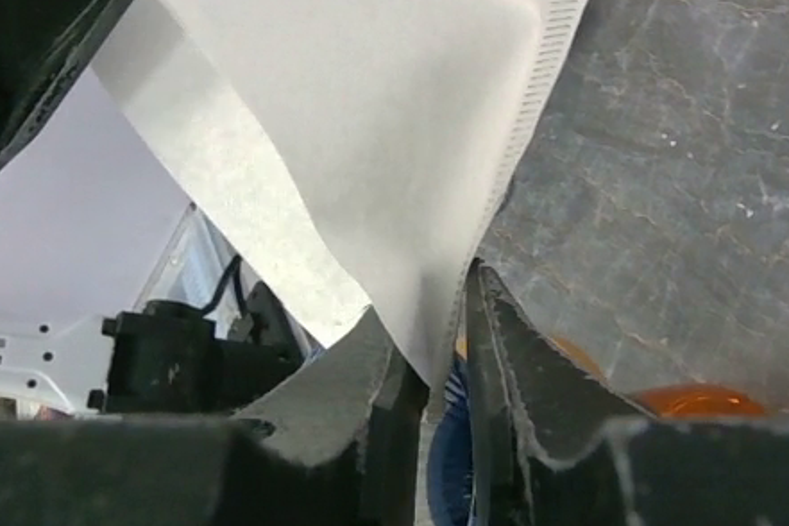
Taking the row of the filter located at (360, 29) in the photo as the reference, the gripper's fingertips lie below it.
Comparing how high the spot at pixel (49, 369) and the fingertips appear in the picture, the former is lower.
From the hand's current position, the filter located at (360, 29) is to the left.
